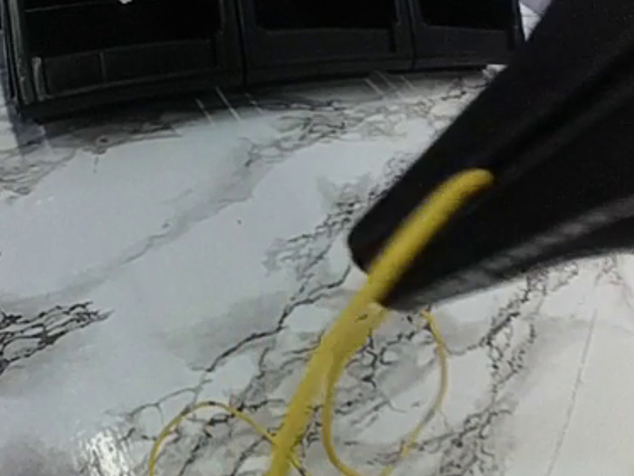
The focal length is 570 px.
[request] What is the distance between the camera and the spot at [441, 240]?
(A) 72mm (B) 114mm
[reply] (A) 72mm
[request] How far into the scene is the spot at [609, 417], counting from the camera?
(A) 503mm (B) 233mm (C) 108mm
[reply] (B) 233mm
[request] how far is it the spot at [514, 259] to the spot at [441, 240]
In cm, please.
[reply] 1.0cm.
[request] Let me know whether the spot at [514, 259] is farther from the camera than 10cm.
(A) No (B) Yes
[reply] (A) No
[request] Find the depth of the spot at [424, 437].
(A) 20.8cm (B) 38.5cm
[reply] (A) 20.8cm
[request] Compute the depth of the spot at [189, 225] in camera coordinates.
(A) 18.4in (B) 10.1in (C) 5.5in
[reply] (B) 10.1in
